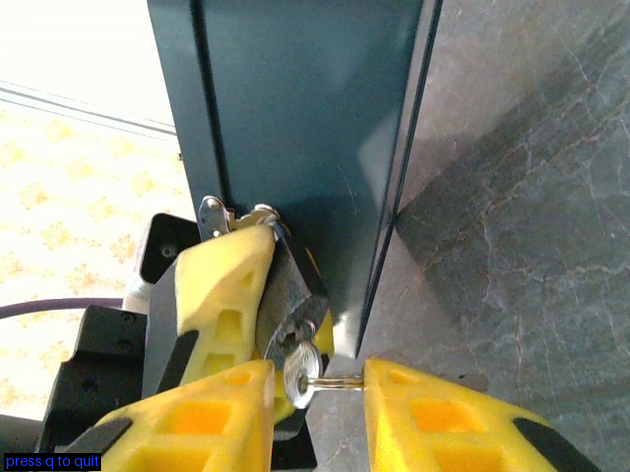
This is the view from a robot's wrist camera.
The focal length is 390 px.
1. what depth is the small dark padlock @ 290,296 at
11.1 centimeters
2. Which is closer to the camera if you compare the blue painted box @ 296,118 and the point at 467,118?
the blue painted box @ 296,118
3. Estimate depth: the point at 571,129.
15.1 centimeters
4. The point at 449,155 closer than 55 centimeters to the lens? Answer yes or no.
yes
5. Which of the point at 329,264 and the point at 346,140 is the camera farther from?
the point at 329,264
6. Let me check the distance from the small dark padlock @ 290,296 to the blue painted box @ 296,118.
5.1 centimeters
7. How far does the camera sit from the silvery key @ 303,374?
10.7 centimeters
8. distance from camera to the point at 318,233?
14.0 centimeters
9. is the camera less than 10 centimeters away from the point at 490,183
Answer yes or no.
no
